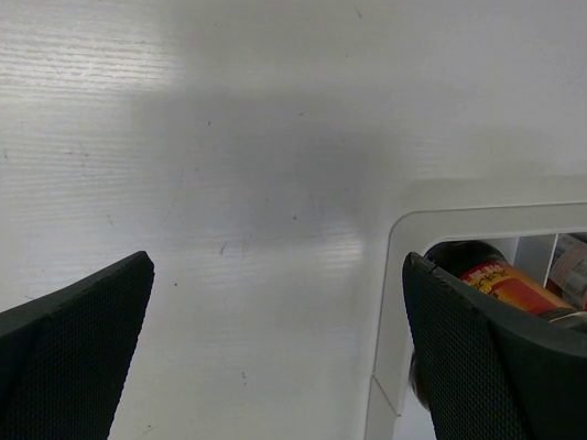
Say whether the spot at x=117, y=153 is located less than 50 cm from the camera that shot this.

yes

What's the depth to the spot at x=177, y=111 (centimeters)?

23.8 cm

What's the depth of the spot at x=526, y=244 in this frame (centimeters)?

31.0 cm

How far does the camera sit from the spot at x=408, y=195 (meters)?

0.290 m

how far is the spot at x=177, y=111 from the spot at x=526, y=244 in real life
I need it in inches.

10.0 in

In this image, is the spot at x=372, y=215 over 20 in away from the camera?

no

